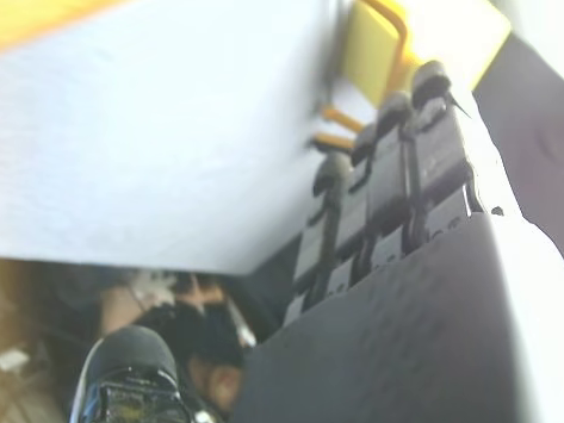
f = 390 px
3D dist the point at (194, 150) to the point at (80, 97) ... 125 mm
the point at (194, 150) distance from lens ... 382 mm
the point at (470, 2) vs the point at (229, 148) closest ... the point at (470, 2)
